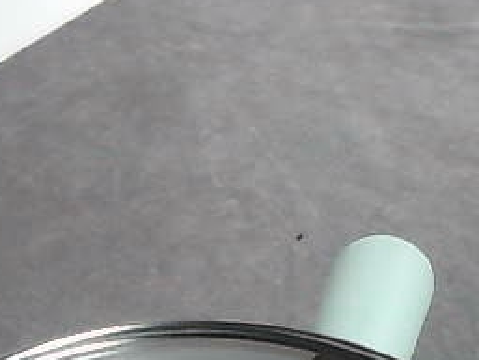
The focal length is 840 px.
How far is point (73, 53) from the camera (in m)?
0.641
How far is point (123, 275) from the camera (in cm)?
44.4
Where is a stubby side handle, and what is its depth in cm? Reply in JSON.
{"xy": [377, 293], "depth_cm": 24.8}
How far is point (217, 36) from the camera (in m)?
0.658
